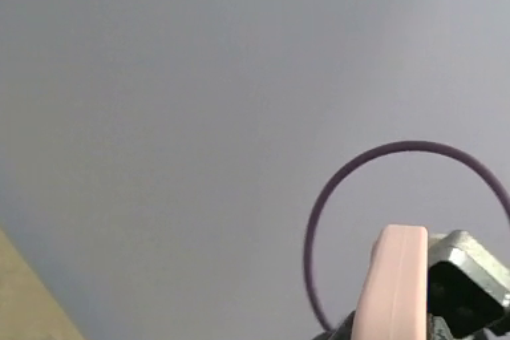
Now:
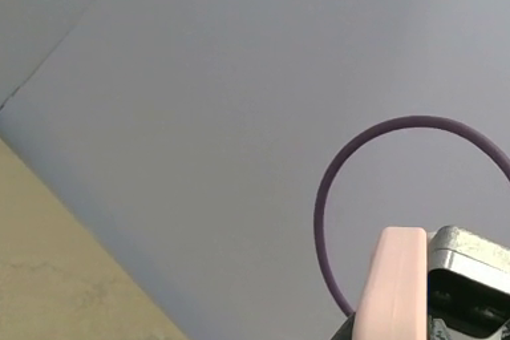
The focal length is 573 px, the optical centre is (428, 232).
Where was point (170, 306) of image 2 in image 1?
[73, 306]
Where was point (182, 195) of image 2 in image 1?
[107, 188]
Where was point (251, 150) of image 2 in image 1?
[193, 151]
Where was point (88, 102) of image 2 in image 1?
[12, 72]
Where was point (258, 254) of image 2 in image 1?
[183, 261]
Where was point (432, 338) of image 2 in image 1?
on the gripper
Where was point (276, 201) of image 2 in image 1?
[212, 207]
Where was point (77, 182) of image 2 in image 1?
out of view
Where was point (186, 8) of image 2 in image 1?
out of view
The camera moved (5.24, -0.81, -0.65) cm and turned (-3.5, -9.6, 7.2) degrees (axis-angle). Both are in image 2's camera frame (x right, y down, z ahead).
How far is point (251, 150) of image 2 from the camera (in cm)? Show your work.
Same point in image 1: (193, 151)
Lens distortion: small
Corrected for the turn = (193, 151) rotated by (3.5, 9.6, -7.2) degrees = (287, 143)
Shift in x = 287 - 251 = 36 px
Pixels from centre = 287 - 428 = -141 px
Depth = (focal length × move right - pixels from centre × move ahead) / shift = (573 × 5.24 - (-141) × (-0.65)) / 36 = (3002.52 - 91.65) / 36 = 2910.87 / 36 = 80.9 cm
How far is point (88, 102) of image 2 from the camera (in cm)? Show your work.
Same point in image 1: (12, 72)
Lens distortion: too large to triangulate
Depth by eye ≈ 84.0 cm
